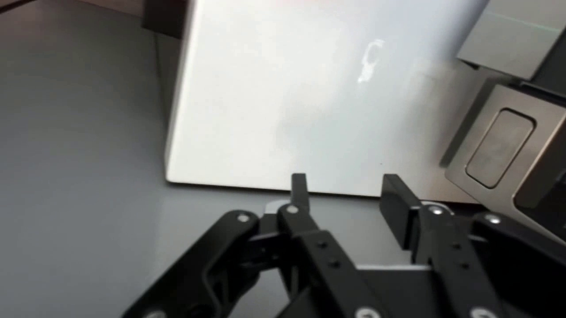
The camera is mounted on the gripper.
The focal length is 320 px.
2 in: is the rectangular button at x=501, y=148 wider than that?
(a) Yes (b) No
b
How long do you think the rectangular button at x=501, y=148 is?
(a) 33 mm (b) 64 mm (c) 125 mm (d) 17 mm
b
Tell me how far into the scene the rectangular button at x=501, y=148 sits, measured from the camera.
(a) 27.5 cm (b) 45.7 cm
a
